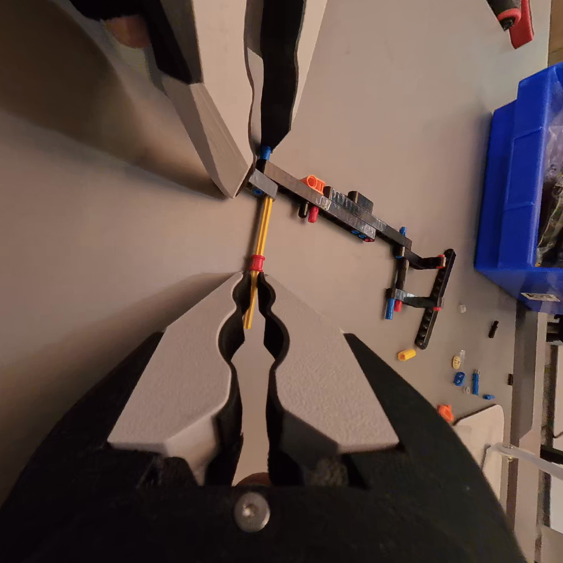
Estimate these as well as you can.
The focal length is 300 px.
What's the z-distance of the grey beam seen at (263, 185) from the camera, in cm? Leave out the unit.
15.3
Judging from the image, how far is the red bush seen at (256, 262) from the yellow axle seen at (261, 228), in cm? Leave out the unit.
1.9
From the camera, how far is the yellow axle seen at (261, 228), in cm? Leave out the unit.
15.6
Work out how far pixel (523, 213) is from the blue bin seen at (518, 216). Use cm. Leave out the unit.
0.4
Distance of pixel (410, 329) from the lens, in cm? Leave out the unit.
26.4
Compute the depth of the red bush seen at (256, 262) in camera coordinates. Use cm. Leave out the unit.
15.1
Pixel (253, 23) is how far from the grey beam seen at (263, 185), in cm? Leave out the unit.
6.0
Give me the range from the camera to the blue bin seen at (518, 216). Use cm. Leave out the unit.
31.9
